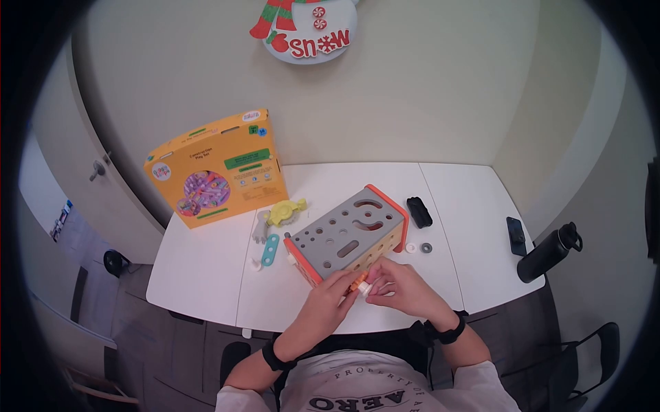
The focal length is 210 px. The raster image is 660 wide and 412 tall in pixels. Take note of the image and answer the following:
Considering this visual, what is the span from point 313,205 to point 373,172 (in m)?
0.240

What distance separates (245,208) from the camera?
659 mm

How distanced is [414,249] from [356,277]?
0.284 meters

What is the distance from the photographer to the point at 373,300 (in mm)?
355

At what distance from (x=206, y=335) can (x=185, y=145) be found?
1222mm

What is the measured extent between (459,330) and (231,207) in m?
0.703

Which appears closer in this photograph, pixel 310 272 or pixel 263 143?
pixel 310 272

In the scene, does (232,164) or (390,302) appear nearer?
(390,302)

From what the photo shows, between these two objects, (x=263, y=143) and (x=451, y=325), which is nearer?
(x=451, y=325)

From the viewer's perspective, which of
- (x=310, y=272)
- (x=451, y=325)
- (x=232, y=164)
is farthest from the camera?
(x=232, y=164)

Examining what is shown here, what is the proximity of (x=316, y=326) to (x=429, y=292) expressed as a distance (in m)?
0.191

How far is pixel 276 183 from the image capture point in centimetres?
62.2

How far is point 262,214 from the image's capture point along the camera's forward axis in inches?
24.10

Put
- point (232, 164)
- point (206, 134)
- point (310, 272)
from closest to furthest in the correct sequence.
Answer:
point (310, 272)
point (206, 134)
point (232, 164)

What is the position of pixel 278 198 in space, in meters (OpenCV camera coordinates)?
(-0.199, -0.038, 0.664)

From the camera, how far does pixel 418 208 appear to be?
639 mm

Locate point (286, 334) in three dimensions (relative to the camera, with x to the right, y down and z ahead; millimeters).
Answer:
(-90, 209, 303)

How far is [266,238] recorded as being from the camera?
23.79 inches

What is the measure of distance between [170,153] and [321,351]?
663mm

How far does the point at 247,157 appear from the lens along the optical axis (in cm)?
52.5

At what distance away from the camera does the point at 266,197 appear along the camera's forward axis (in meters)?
0.656

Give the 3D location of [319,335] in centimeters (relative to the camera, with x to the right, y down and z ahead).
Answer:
(-3.3, 20.0, 29.3)

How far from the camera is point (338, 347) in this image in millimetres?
470
